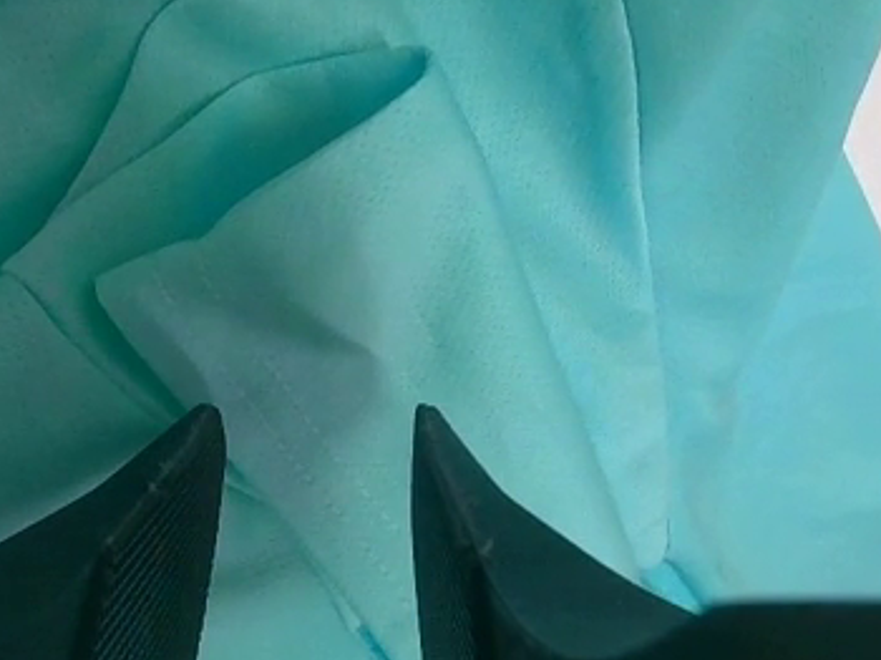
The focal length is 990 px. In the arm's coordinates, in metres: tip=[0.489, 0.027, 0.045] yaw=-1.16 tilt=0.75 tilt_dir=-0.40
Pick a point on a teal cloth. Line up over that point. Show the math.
Teal cloth: pixel (419, 64)
Going straight down, the gripper lands at: (283, 401)
Offset right in the picture ~ 0.024 m
Offset up in the picture ~ 0.051 m
Picture right, in the arm's axes = (cos(yaw), sin(yaw)) = (cos(-1.16), sin(-1.16)) = (0.399, -0.917)
Picture up, in the arm's axes = (-sin(yaw), cos(yaw)) = (0.917, 0.399)
Move = offset right * picture right + offset up * picture up = 0.024 * (0.399, -0.917) + 0.051 * (0.917, 0.399) = (0.056, -0.002) m
Goal = tip + move = (0.489, 0.027) + (0.056, -0.002) = (0.545, 0.025) m
Length of the move = sqrt(0.056**2 + (-0.002)**2) = 0.056 m
Lined up to begin with (within 0.02 m)? 0.056 >= 0.02, so no
